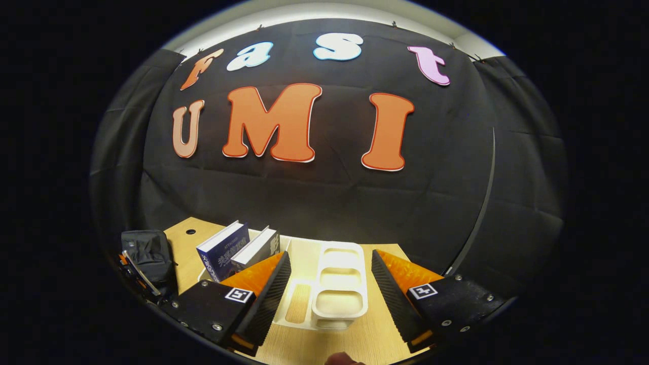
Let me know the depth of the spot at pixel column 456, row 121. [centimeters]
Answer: 45.4
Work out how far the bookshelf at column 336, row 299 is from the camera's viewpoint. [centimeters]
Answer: 21.4
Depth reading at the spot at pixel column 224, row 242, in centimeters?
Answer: 26.0
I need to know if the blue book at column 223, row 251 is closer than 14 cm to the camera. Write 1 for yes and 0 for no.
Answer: 0
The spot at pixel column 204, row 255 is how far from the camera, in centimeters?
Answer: 20.5
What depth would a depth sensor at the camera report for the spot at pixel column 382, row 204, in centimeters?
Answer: 56.4
